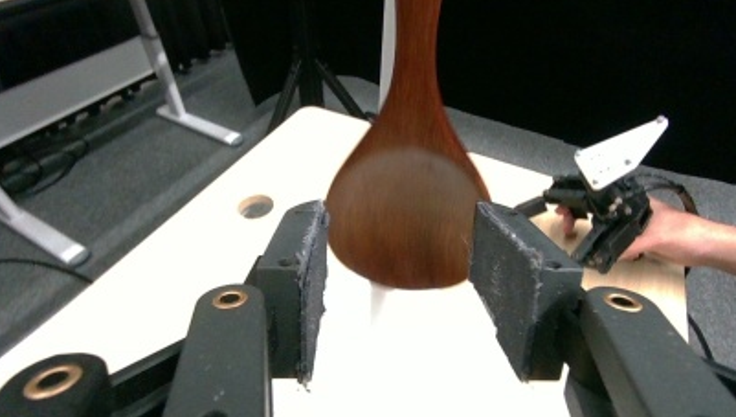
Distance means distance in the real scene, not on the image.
Query: What is the direct line distance between the spot at <593, 177> and the spot at <320, 140>? Tell me briefly.
Result: Estimated: 0.40 m.
Query: How far does the camera sit from the spot at <659, 61>? Tell me briefly.
Result: It's about 1.22 m away.
Query: distance from camera to the spot at <593, 177>? Tell me briefly.
Result: Close to 0.39 m.
Query: closer to camera: the spot at <2, 118> or the spot at <320, 140>? Tell me briefly.
Result: The nearer one is the spot at <320, 140>.
Query: Could you figure out which of the spot at <234, 63> and the spot at <500, 48> is farther away? Tell me briefly.
Result: The spot at <234, 63> is farther.
Query: What's the depth of the spot at <573, 186> in this frame? Tell me briefly.
Result: Depth: 0.46 m.
Query: What's the length of the vector from the spot at <659, 61> to the spot at <2, 118>? Tell me briefly.
Result: Just about 2.17 m.
